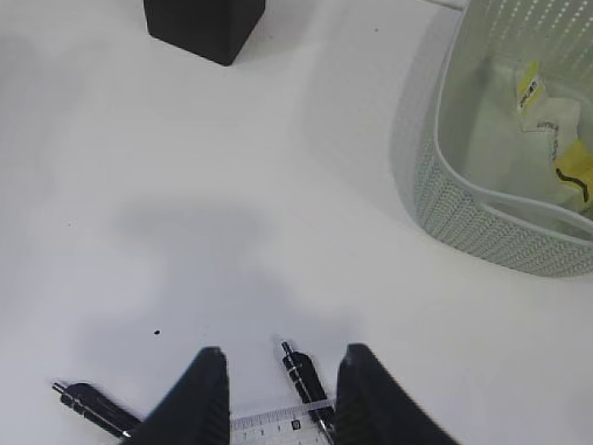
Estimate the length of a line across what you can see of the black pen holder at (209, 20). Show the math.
Actual size ~ 8.3 cm
Edges: (148, 25), (255, 25)
Apparent size = 255 - 148 = 107 px
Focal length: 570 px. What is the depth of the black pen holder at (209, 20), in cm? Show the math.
Distance from the camera = focal length * actual size / apparent size = 570 * 8.3 / 107 = 44.2 cm
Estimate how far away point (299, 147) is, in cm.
43.0
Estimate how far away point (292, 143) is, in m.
0.431
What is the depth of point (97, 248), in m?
0.384
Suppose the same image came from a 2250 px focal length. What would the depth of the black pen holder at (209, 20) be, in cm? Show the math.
Distance from the camera = focal length * actual size / apparent size = 2250 * 8.3 / 107 = 174.5 cm
